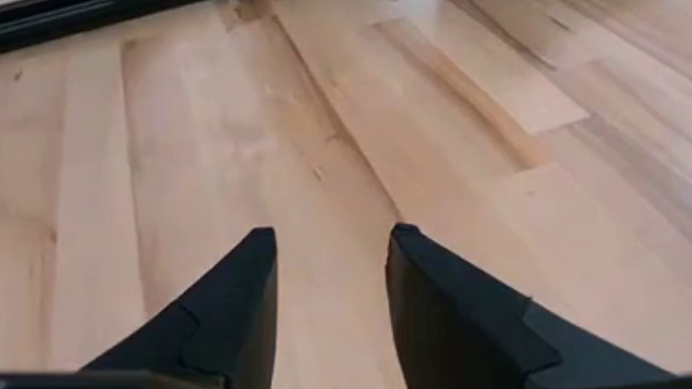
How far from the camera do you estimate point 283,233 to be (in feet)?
1.03

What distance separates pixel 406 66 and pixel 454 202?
0.14 meters

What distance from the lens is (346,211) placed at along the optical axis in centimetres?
32.4

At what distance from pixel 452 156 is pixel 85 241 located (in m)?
0.21

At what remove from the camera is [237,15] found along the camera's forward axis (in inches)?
20.13

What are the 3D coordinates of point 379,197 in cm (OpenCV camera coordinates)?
(1.7, 0.1, 33.0)

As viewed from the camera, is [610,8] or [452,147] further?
[610,8]

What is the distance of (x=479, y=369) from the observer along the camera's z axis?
72 millimetres

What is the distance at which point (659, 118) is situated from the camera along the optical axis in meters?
0.36

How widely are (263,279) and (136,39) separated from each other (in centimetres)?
47.5

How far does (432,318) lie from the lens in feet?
0.28

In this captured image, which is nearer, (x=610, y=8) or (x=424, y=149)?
(x=424, y=149)

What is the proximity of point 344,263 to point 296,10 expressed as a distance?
289 millimetres

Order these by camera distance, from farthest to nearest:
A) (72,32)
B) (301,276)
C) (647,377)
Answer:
(72,32), (301,276), (647,377)

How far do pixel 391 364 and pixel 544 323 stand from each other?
0.19 meters

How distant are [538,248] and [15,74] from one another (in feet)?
1.43

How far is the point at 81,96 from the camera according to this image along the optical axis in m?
0.44

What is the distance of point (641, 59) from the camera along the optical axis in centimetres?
40.3

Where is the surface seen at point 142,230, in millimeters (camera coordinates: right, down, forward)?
(-114, 20, 326)

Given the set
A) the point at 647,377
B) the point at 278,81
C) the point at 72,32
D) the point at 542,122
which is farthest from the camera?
the point at 72,32

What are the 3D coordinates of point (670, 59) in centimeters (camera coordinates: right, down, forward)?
(20.8, -8.8, 39.9)

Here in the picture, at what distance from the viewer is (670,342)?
255 mm

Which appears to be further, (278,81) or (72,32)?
(72,32)
